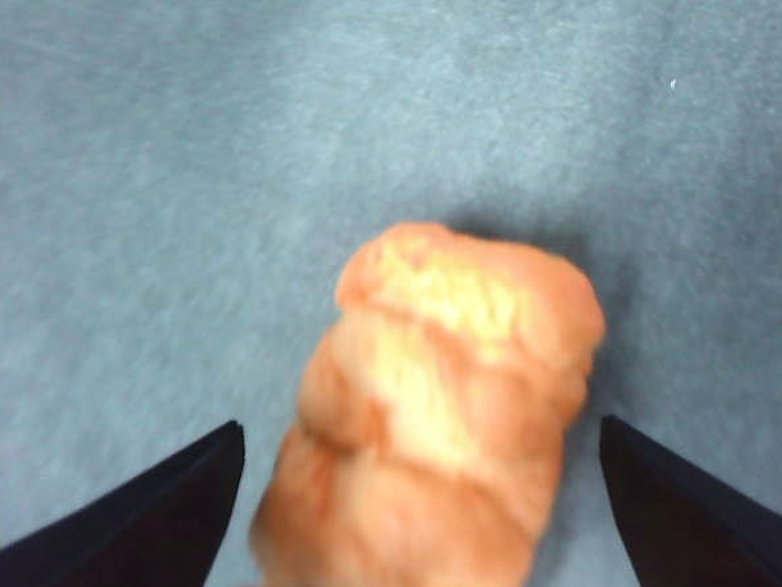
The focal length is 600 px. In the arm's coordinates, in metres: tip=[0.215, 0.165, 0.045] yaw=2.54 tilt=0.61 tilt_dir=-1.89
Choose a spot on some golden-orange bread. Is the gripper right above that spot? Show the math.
Golden-orange bread: pixel (408, 498)
Where the gripper would land: (426, 438)
Gap right in the image ≈ 0.001 m
Gap up in the image ≈ -0.010 m
Image right, in the arm's axes = (cos(yaw), sin(yaw)) = (cos(2.54), sin(2.54)) = (-0.824, 0.566)
Image up, in the arm's axes = (-sin(yaw), cos(yaw)) = (-0.566, -0.824)
Move = gap right × image right + gap up × image up = 0.001 × (-0.824, 0.566) + (-0.010) × (-0.566, -0.824) = (0.005, 0.009) m
Target = tip + move = (0.215, 0.165) + (0.005, 0.009) = (0.220, 0.174) m
Distance to move = √(0.005² + 0.009²) = 0.010 m
Lined up (within 0.02 m)? 0.010 < 0.02, so yes
